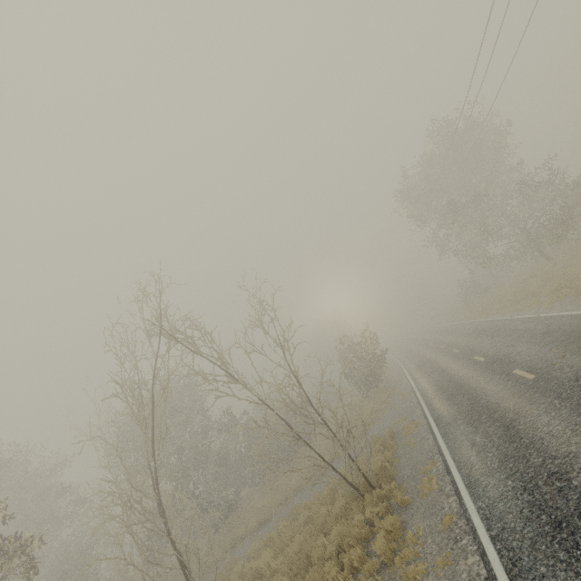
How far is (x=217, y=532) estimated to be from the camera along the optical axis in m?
20.9

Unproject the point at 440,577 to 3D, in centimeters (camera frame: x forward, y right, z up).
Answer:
(570, 295, -563)

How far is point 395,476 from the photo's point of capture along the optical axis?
10.5 meters

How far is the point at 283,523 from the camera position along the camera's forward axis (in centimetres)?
1327

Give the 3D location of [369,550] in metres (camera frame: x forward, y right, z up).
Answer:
(8.00, 2.16, -7.16)

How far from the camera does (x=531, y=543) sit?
15.8ft

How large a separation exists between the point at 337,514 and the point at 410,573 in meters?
4.98

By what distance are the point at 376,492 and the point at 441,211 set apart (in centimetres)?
2182

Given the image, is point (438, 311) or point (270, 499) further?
point (438, 311)

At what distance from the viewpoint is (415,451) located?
11.3 metres

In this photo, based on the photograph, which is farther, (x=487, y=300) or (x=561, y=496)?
(x=487, y=300)

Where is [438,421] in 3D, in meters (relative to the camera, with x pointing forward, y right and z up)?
(11.76, 5.97, -5.31)

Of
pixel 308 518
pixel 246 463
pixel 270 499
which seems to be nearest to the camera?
pixel 308 518

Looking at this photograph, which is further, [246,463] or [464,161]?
[246,463]

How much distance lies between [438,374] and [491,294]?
1808cm

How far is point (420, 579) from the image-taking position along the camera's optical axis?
19.6 ft

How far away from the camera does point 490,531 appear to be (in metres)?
5.60

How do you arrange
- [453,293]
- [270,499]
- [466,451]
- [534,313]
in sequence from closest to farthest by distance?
[466,451] < [534,313] < [270,499] < [453,293]

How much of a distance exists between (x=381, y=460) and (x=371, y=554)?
4364mm

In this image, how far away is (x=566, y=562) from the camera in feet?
13.8

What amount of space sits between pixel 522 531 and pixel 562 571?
101 centimetres
